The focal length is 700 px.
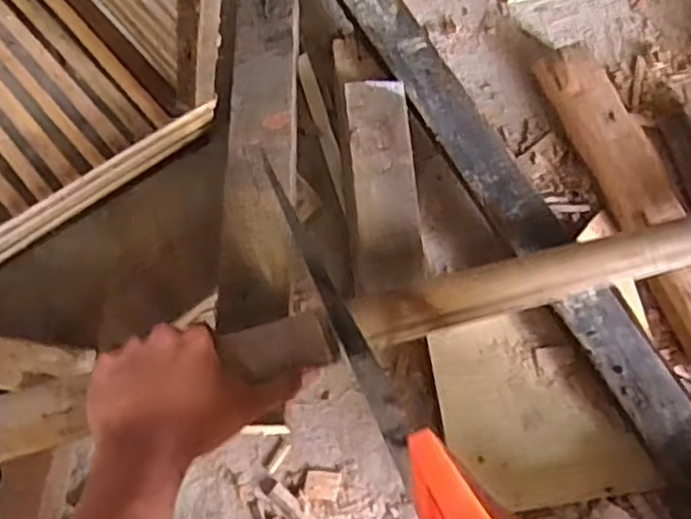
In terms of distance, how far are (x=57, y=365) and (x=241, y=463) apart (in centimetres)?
20.1

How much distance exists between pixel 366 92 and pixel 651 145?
32.0 centimetres

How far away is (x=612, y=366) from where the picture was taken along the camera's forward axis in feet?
2.193

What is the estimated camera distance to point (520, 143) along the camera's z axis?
769 mm

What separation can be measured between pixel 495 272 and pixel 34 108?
1.557ft

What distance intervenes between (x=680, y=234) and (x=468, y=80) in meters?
0.282

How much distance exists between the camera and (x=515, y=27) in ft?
2.625

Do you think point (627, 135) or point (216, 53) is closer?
point (216, 53)

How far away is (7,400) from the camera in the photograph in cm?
49.5

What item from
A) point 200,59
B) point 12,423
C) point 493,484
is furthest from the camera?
point 493,484

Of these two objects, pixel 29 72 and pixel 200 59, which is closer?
pixel 200 59

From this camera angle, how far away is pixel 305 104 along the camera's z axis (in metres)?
0.756

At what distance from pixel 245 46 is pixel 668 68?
490 mm

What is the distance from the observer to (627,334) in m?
0.668

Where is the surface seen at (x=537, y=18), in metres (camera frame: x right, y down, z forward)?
(0.229, -0.289, 0.812)

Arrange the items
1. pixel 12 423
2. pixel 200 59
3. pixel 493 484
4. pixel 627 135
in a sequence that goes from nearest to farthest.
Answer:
1. pixel 12 423
2. pixel 200 59
3. pixel 493 484
4. pixel 627 135

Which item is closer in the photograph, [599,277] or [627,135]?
[599,277]

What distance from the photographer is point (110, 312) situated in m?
0.653

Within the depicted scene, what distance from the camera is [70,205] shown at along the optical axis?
615 mm

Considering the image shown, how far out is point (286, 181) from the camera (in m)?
0.656

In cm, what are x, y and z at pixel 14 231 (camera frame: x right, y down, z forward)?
(-28.4, -2.5, 58.5)

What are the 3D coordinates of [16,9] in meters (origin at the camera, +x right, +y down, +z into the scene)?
(-0.355, -0.269, 0.707)

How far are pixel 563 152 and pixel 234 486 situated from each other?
481 mm
